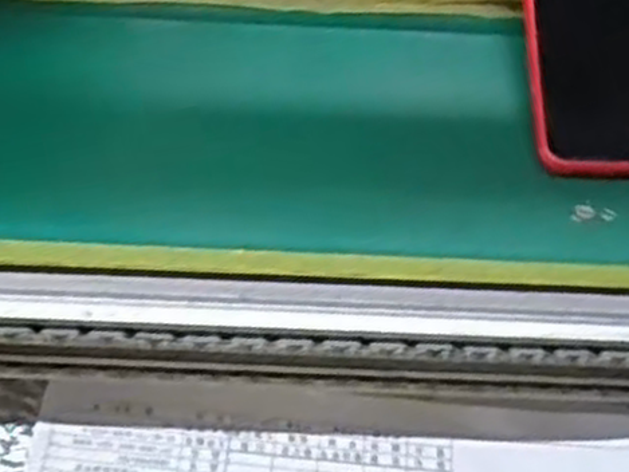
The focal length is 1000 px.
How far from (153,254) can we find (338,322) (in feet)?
0.26

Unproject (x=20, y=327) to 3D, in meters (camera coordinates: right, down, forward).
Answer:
(-0.118, 0.036, 0.411)

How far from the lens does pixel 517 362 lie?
41.5cm

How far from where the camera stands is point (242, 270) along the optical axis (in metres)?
0.41

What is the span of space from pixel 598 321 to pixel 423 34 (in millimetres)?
178

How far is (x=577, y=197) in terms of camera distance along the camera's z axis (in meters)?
0.44

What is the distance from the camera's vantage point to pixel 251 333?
0.41 m

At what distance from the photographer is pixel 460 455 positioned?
483 mm

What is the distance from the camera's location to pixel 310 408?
0.49 metres

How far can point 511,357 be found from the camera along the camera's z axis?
1.358 feet

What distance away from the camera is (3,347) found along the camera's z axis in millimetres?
416

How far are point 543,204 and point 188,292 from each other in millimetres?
159

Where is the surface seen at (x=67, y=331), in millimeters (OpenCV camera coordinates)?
(-99, 38, 412)

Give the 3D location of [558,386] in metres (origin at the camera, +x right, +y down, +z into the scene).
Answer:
(0.104, 0.064, 0.431)

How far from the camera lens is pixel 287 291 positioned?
410 millimetres
